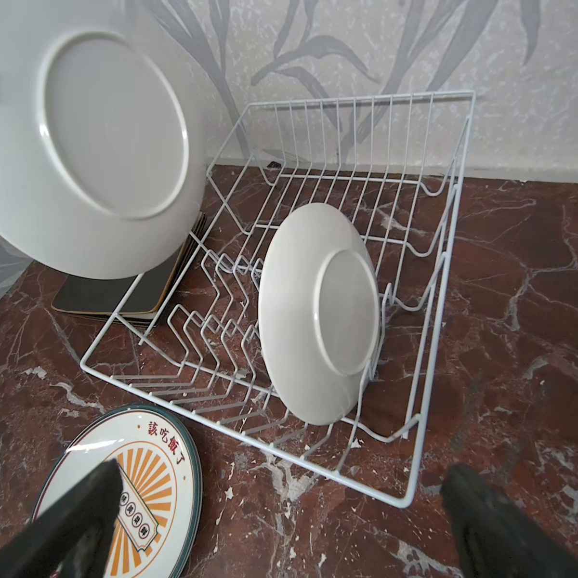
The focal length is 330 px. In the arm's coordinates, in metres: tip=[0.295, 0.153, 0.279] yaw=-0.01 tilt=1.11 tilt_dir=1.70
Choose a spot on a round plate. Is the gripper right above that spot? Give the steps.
Round plate: pixel (72, 157)
Spot straight below the gripper: (352, 522)
Error right in the image ≈ -0.122 m
Error up in the image ≈ 0.165 m
Image right, in the arm's axes = (cos(yaw), sin(yaw)) = (cos(-0.01), sin(-0.01)) = (1.000, -0.010)
Image up, in the arm's axes = (-sin(yaw), cos(yaw)) = (0.010, 1.000)
Move = error right * image right + error up * image up = -0.122 * (1.000, -0.010) + 0.165 * (0.010, 1.000) = (-0.120, 0.166) m
New position = tip + move = (0.295, 0.153) + (-0.120, 0.166) = (0.175, 0.319) m
Length of the move = sqrt((-0.120)^2 + 0.166^2) = 0.205 m
Lined up (within 0.02 m)? 0.205 >= 0.02, so no
